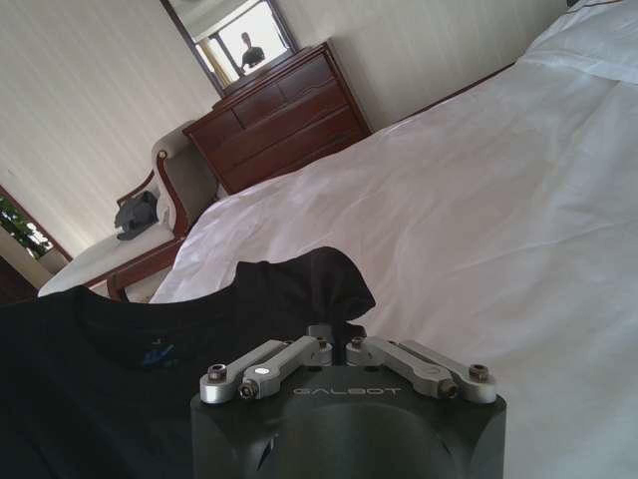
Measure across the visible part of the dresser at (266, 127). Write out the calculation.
Physical size: about 111.9 cm
Endpoints: (205, 158), (347, 87)
Size in pixels = sqrt((347 - 205)^2 + (158 - 87)^2) = 159 px
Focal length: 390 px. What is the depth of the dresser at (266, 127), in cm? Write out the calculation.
Depth = focal length * physical size / size in pixels = 390 * 111.9 / 159 = 274.5 cm
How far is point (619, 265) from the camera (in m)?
0.390
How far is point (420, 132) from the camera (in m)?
1.024
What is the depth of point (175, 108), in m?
3.150
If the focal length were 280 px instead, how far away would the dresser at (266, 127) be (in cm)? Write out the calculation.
Depth = focal length * physical size / size in pixels = 280 * 111.9 / 159 = 197.1 cm
